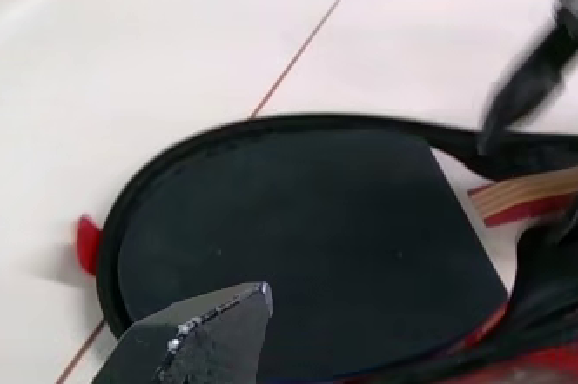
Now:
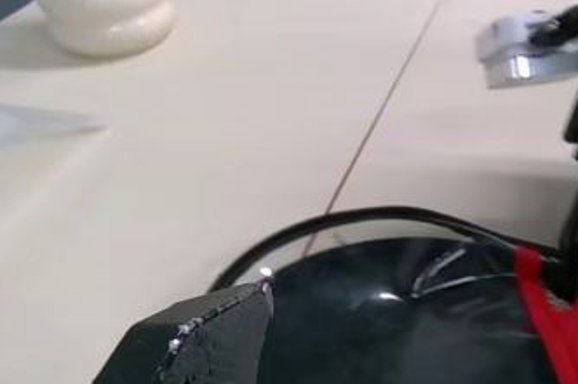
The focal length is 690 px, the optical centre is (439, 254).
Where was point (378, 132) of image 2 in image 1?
[331, 25]
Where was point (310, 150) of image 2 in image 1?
[261, 33]
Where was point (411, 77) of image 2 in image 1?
out of view
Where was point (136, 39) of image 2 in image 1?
out of view
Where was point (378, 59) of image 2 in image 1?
out of view
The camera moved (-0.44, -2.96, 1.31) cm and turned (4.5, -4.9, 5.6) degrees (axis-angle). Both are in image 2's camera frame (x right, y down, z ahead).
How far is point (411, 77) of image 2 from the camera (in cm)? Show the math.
In image 1: out of view, so can't triangulate
Depth by eye: about 51.1 cm
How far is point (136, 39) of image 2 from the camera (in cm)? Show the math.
In image 1: out of view, so can't triangulate
Depth by eye: about 55.1 cm
